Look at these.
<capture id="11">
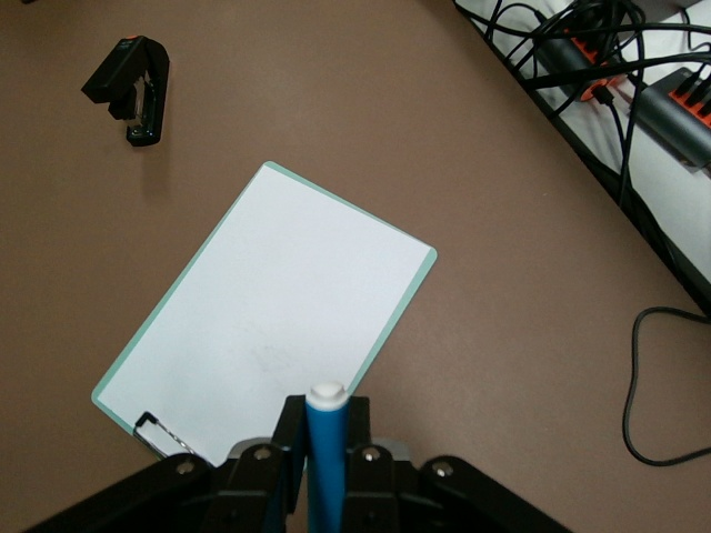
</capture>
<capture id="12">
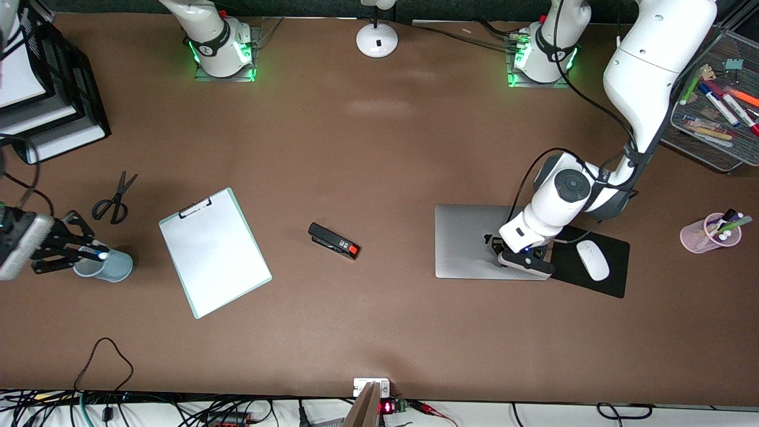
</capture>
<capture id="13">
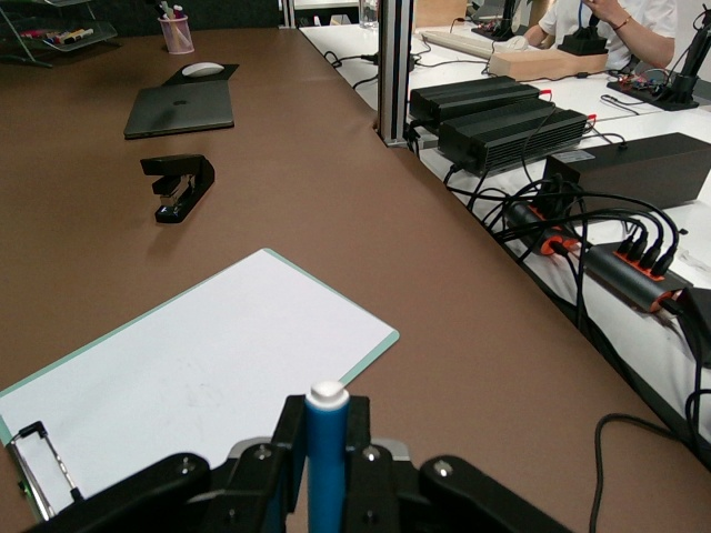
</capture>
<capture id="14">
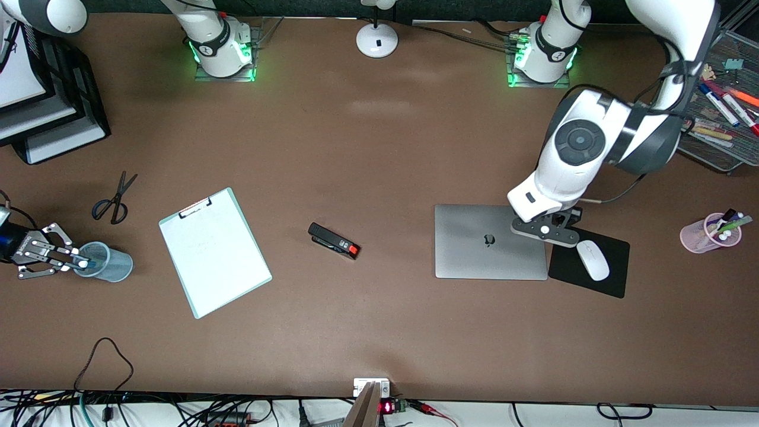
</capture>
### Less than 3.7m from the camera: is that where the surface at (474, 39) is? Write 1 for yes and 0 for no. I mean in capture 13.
1

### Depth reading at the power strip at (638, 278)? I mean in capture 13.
The power strip at (638, 278) has a depth from the camera of 0.464m.

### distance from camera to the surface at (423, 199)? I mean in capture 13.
Measured from the camera, the surface at (423, 199) is 0.641m away.

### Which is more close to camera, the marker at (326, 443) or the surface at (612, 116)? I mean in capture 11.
Depth-wise, of the marker at (326, 443) and the surface at (612, 116), the nearer is the marker at (326, 443).

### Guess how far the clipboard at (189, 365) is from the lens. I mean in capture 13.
From the lens, the clipboard at (189, 365) is about 0.402m away.

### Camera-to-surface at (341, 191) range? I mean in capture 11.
The camera is separated from the surface at (341, 191) by 0.462m.

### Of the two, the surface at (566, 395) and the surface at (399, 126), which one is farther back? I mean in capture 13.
Between the surface at (566, 395) and the surface at (399, 126), the one lying at greater depth is the surface at (399, 126).

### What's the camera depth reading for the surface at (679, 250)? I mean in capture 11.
Seen from the camera, the surface at (679, 250) lies at a depth of 0.405m.

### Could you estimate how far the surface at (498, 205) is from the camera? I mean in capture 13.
The image puts the surface at (498, 205) at a depth of 0.587m.

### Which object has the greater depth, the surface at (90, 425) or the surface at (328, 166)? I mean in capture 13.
Comparing the surface at (90, 425) with the surface at (328, 166), the object at greater depth is the surface at (328, 166).

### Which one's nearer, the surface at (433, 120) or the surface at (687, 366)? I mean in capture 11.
In the depth comparison of the surface at (433, 120) and the surface at (687, 366), the closer one is the surface at (687, 366).

